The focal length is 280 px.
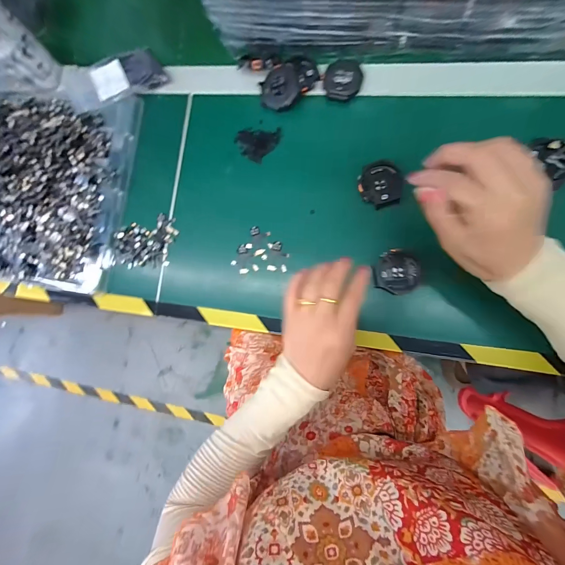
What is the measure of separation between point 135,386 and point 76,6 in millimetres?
1172

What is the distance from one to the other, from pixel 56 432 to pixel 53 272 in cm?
144.2

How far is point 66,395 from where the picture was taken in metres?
1.328

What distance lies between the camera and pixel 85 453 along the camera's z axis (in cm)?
136.1

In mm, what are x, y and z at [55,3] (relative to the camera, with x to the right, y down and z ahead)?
(-363, -447, 444)

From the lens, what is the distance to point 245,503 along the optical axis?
0.231m

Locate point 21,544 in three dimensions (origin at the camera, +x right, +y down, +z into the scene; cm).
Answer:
(-116.5, 117.2, 124.0)

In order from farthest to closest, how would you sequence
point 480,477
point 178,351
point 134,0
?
point 178,351 > point 134,0 > point 480,477

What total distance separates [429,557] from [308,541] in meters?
0.083

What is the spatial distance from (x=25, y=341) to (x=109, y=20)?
4.699ft

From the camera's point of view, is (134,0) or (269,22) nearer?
(269,22)

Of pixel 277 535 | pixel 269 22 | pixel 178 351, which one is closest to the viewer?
pixel 277 535

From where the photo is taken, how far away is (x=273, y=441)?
0.288m

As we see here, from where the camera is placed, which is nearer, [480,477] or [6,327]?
[480,477]

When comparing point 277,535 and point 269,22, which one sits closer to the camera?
point 277,535

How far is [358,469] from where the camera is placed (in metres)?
0.234

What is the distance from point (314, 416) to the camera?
1.304 feet

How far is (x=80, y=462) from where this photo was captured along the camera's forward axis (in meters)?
1.353

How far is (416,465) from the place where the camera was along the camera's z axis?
0.240 m

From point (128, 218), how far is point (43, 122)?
187mm

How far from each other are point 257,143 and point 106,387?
51.92 inches

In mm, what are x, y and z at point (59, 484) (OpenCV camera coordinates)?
(-1063, 963, 1325)

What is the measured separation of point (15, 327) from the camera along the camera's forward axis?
1317 mm
